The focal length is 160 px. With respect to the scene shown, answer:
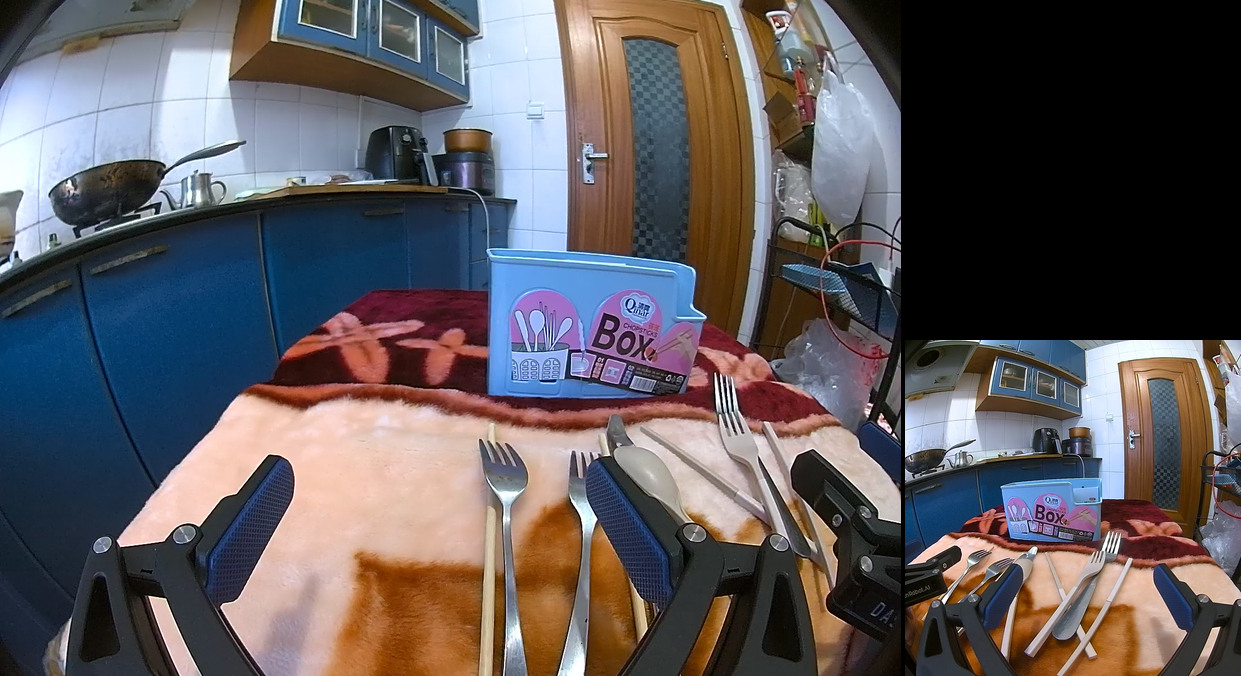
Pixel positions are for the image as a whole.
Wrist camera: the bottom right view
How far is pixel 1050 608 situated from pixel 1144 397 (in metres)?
1.610

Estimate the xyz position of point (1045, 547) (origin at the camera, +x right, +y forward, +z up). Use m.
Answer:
(-0.048, 0.261, -0.066)

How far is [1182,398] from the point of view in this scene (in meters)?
0.905

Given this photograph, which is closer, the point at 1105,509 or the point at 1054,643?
the point at 1054,643

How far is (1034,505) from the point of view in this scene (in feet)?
0.893

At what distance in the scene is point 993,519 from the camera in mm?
421

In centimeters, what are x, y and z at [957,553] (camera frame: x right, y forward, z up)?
(-13.4, 14.2, -4.9)

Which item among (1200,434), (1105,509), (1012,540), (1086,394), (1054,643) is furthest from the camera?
(1086,394)

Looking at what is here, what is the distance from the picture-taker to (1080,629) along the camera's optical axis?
104 mm

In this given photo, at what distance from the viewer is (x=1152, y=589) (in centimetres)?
14.4

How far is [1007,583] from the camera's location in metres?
0.082

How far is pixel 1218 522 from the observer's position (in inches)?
11.05

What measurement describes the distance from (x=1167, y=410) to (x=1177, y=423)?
148 mm

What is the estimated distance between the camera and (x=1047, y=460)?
1.078 m

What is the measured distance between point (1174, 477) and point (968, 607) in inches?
58.60

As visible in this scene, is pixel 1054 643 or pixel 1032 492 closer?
pixel 1054 643

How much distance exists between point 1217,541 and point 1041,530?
400mm
